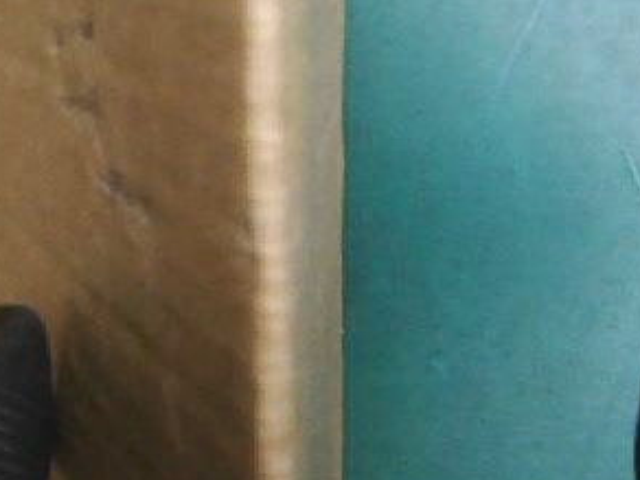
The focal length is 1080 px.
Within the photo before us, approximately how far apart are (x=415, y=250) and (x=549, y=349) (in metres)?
0.029

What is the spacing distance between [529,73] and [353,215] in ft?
0.130

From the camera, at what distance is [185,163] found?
9.8 cm

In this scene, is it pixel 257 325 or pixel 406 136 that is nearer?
pixel 257 325

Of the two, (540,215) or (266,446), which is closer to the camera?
(266,446)

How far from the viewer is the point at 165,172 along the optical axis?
10.2 centimetres

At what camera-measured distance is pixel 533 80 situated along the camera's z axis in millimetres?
184

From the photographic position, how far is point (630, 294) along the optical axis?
19.2 cm

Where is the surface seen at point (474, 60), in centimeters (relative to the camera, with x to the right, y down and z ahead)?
(2.7, -3.1, 18.5)

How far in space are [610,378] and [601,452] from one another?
1.4cm

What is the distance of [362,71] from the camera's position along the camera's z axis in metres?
0.187

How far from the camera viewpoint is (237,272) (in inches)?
3.62

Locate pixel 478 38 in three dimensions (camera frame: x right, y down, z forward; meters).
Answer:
(0.027, -0.035, 0.184)

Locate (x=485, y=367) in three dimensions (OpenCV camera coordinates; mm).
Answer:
(29, 22, 197)

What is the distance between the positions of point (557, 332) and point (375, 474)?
4.2 cm

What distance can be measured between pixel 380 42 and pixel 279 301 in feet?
0.339

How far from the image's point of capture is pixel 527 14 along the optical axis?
0.182 m

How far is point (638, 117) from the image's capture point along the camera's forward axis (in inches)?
7.25

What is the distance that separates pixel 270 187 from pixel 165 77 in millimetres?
18

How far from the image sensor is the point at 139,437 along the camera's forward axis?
11.6 cm
